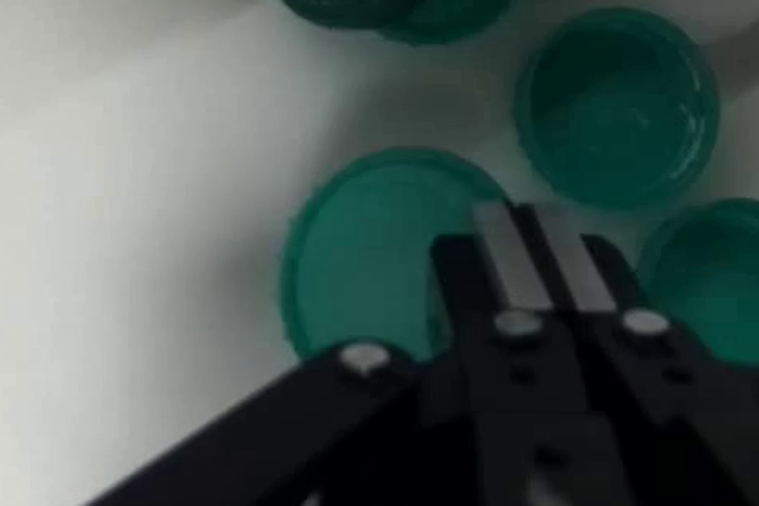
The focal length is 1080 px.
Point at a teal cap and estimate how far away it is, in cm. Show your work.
Location: (617, 89)
Endpoints: (514, 108), (720, 108)
Size in the image = 720 - 514 = 206 px
Real size: about 4.2 cm
Depth = focal length * real size / size in the image = 1080 * 4.2 / 206 = 22.0 cm
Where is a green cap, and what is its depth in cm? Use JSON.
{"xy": [736, 266], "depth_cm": 22.1}
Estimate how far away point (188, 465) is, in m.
0.103
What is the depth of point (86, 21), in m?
0.215
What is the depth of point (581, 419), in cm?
10.2
